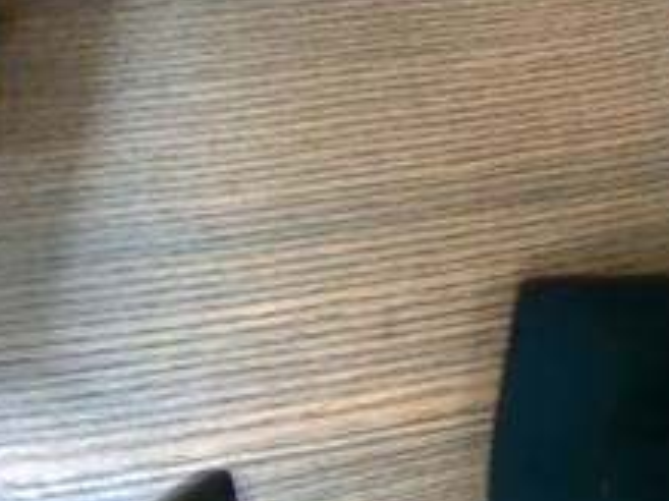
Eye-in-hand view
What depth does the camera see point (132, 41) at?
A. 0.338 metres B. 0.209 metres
B
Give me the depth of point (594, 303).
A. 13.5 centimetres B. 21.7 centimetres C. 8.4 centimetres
B
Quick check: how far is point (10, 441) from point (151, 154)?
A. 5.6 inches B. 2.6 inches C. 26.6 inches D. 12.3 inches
B
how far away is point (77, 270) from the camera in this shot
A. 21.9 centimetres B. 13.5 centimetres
A
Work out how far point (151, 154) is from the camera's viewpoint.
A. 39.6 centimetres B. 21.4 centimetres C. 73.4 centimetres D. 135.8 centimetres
B
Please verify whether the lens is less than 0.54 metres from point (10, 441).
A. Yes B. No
A
